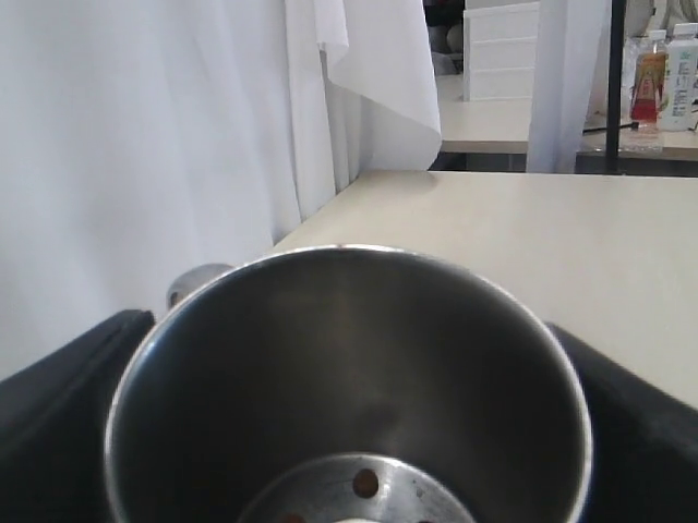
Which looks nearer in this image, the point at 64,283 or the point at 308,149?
the point at 64,283

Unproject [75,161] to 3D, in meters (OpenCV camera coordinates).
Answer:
(-0.177, -0.049, 0.354)

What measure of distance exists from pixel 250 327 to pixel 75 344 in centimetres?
3.2

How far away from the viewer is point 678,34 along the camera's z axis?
3.359 feet

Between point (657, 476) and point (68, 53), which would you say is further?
point (68, 53)

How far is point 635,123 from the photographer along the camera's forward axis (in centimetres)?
108.1

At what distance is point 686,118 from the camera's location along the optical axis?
3.421 feet

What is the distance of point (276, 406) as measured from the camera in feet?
0.391

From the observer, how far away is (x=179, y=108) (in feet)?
1.453

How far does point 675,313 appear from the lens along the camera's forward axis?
40.2cm

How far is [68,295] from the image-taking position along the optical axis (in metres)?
0.352

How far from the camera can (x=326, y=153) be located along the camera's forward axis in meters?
0.707

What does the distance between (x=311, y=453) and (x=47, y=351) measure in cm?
28.2

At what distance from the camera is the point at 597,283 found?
17.92 inches

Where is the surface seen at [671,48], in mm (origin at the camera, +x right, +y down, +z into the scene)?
(608, -353, 1016)

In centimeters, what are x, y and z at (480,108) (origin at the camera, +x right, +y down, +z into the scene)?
(33.4, -32.2, 134.9)

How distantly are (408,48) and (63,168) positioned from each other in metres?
0.460

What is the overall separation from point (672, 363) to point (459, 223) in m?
0.291

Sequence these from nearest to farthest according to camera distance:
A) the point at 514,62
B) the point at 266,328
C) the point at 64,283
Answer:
the point at 266,328, the point at 64,283, the point at 514,62

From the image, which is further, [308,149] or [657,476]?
[308,149]

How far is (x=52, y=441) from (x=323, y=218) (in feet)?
1.939

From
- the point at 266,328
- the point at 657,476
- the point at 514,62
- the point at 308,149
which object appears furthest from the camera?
the point at 514,62

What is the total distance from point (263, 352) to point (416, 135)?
27.38 inches
